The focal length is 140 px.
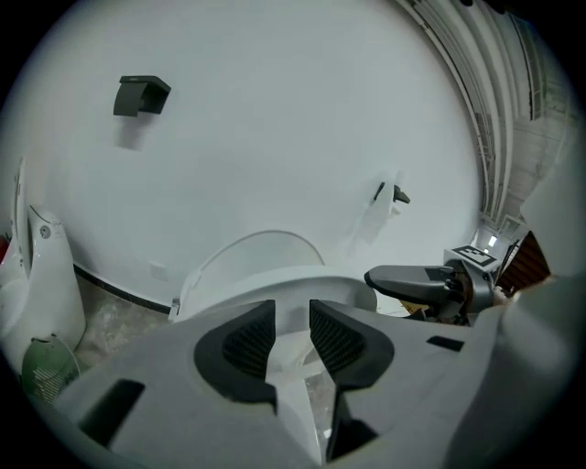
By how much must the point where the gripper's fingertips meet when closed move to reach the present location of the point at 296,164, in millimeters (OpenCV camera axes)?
(4, -308, 369)

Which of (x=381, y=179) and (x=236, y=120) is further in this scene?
(x=381, y=179)

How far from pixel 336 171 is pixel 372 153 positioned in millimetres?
208

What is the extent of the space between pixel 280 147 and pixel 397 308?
1.214 metres

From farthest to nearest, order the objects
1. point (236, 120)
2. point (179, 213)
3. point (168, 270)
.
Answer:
point (168, 270)
point (179, 213)
point (236, 120)

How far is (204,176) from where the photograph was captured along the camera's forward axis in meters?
0.417

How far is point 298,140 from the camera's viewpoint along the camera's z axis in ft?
1.451

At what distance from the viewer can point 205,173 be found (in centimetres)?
41.3

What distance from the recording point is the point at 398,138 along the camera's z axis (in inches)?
20.19

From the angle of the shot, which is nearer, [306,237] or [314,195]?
[314,195]

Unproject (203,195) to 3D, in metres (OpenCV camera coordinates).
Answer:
(-0.323, -0.138, 0.442)

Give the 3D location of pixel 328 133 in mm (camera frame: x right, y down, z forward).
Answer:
(135, -382, 451)

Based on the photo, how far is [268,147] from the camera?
1.416 feet

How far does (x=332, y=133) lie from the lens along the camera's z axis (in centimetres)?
45.4

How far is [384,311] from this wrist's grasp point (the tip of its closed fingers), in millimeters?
928

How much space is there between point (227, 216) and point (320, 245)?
438mm

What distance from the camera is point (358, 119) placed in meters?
0.443

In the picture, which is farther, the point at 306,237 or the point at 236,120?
the point at 306,237

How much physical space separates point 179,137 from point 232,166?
21.8 cm

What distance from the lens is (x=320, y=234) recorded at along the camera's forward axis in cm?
64.2

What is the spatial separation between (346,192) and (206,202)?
57.4 cm

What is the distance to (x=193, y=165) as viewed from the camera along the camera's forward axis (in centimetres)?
38.9

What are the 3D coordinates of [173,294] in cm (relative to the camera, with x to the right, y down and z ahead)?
(-64.0, 32.9, 57.0)

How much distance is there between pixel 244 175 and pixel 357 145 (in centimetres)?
47.6

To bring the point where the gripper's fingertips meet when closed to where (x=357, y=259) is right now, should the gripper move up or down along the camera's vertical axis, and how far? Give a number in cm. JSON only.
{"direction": "down", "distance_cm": 10.7}

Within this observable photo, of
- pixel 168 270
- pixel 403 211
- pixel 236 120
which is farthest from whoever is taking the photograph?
pixel 403 211

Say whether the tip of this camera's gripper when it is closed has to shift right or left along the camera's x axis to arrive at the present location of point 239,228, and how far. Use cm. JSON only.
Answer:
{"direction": "left", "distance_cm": 22.1}
